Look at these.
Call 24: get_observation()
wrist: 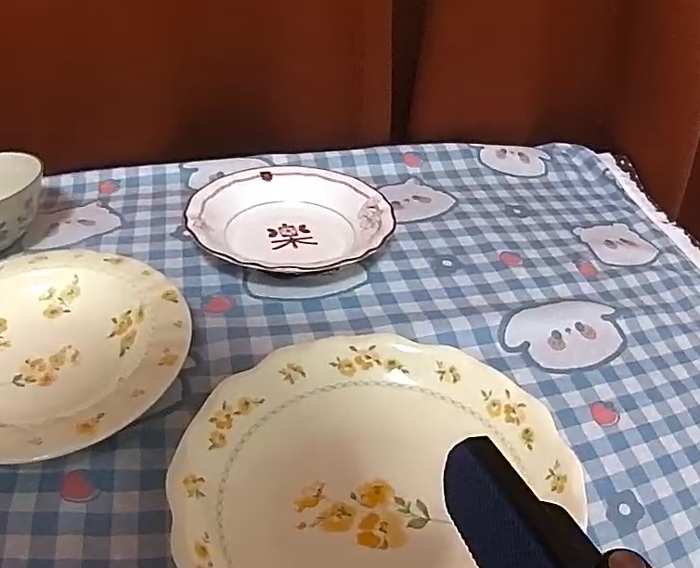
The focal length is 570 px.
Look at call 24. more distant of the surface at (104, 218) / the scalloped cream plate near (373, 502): The surface at (104, 218).
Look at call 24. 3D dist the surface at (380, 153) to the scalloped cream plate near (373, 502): 44 centimeters.
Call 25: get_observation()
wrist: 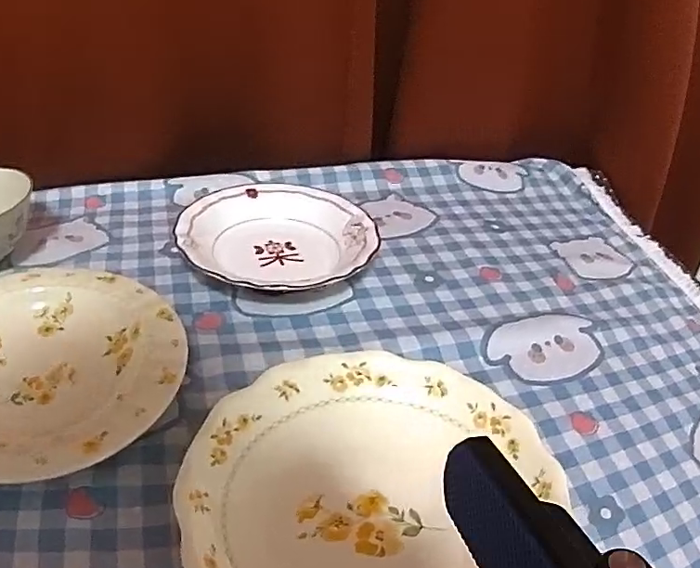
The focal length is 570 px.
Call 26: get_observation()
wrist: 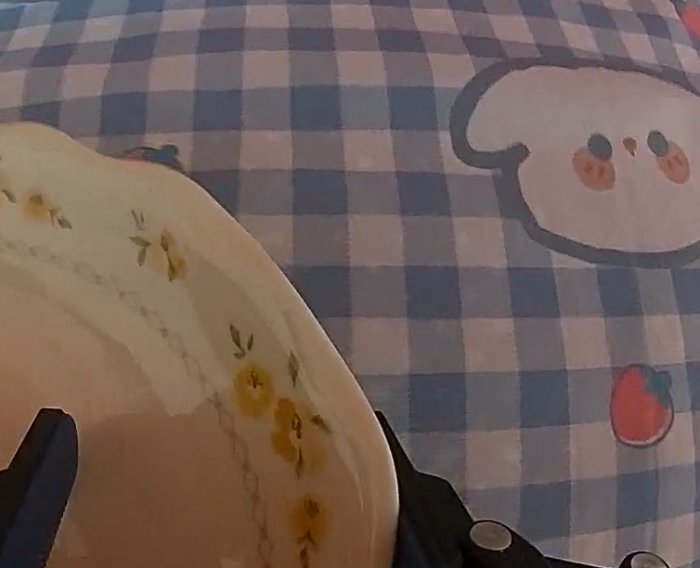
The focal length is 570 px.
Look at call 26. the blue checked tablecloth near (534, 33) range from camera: 19 centimeters.
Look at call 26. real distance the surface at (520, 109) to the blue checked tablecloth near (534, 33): 4 centimeters.
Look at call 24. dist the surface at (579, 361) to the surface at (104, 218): 44 centimeters.
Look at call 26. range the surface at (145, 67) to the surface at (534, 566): 17 centimeters.
